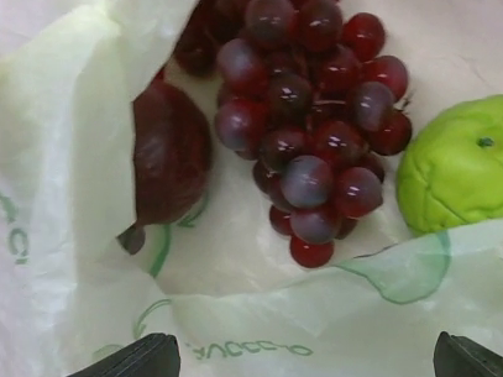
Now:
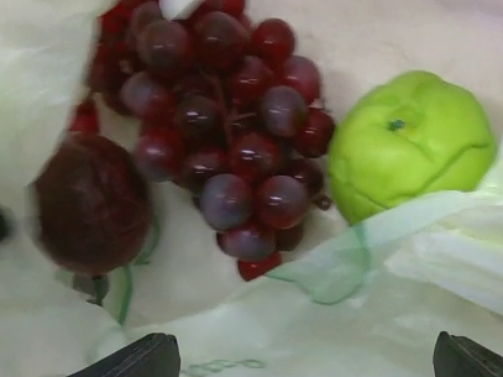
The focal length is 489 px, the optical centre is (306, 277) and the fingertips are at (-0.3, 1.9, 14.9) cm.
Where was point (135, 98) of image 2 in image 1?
[230, 63]
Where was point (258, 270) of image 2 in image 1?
[313, 253]
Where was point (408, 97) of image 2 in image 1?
[500, 118]
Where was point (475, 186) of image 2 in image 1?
out of view
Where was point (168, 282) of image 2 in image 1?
[209, 249]
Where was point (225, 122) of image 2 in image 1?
[311, 105]
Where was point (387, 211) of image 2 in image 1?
[473, 223]
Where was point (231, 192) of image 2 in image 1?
[316, 174]
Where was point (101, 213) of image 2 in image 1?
[169, 170]
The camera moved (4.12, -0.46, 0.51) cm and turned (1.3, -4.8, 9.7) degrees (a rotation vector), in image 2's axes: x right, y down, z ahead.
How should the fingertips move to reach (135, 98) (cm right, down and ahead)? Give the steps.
In image 1: (230, 63)
Lens distortion: small
Corrected for the turn = (230, 63) rotated by (-1.3, 4.8, -9.7) degrees = (239, 91)
Parallax in x = 239 - 135 = 104 px
Pixels from centre = 239 - 306 = -67 px
Depth = (focal length * move right - pixels from centre * move ahead) / parallax = (489 * 4.12 - (-67) * 0.51) / 104 = (2014.68 - (-34.17)) / 104 = 2048.85 / 104 = 19.7 cm
Right of the camera = (x - centre x) * depth / focal length = (135 - 306) * 19.7 / 489 = -6.9 cm
Down from the camera = (y - centre y) * depth / focal length = (98 - 277) * 19.7 / 489 = -7.2 cm
Offset = (right, down, depth) - fingertips = (-6.9, -7.2, 19.7) - (-0.3, 1.9, 14.9) = (-6.6, -9.1, 4.8) cm
Is that point where the fingertips would close? no
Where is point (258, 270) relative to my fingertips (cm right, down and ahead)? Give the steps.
In image 1: (313, 253)
Lens distortion: small
Corrected for the turn = (313, 253) rotated by (-1.3, 4.8, -9.7) degrees = (351, 260)
Parallax in x = 351 - 258 = 93 px
Pixels from centre = 351 - 306 = 45 px
Depth = (focal length * move right - pixels from centre * move ahead) / parallax = (489 * 4.12 - 45 * 0.51) / 93 = (2014.68 - 22.95) / 93 = 1991.73 / 93 = 21.4 cm
Right of the camera = (x - centre x) * depth / focal length = (258 - 306) * 21.4 / 489 = -2.1 cm
Down from the camera = (y - centre y) * depth / focal length = (270 - 277) * 21.4 / 489 = -0.3 cm
Offset = (right, down, depth) - fingertips = (-2.1, -0.3, 21.4) - (-0.3, 1.9, 14.9) = (-1.8, -2.2, 6.5) cm
Is that point where the fingertips would close? no
